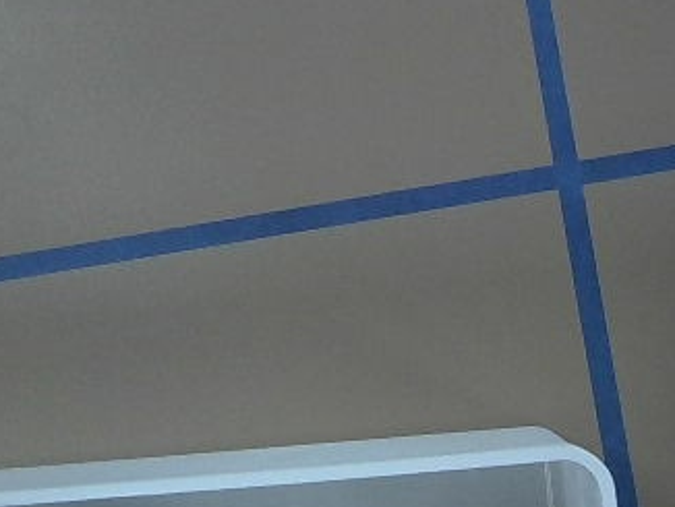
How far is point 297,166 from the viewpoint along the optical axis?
15.62 inches

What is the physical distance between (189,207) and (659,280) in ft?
0.631

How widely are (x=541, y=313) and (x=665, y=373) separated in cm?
5.4

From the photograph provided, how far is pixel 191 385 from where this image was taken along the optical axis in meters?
0.402

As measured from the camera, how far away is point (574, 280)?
1.233 feet

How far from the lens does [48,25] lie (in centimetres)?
41.7

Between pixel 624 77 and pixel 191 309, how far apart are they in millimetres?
199

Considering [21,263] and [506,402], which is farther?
[21,263]

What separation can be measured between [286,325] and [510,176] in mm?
108

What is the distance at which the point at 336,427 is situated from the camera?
1.283ft

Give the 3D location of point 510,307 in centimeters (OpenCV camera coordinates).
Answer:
(6.9, 2.2, 38.0)

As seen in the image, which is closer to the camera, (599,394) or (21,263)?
(599,394)

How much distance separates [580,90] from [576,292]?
0.268 feet

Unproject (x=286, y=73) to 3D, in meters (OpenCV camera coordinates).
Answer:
(-0.021, -0.074, 0.398)

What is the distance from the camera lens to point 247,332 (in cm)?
39.8

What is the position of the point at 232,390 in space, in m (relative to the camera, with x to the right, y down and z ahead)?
(-0.041, 0.055, 0.399)

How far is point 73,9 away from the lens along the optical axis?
41.5cm

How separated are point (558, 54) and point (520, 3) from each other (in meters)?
0.026

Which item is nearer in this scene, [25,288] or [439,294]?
[439,294]

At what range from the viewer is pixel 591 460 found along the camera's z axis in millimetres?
280

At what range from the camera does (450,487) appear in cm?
38.2
